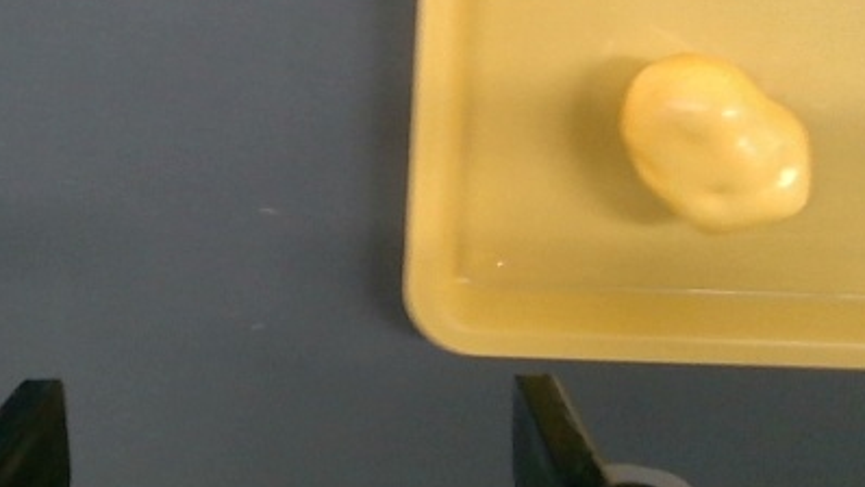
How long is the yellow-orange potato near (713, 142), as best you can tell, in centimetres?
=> 8.9 centimetres.
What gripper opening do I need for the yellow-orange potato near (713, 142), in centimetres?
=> 6.2 centimetres.
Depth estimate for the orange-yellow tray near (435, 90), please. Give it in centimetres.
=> 37.8 centimetres.
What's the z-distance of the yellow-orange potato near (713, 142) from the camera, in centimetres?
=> 35.2 centimetres.
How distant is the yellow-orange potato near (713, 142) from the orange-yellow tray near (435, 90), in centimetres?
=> 11.9 centimetres.
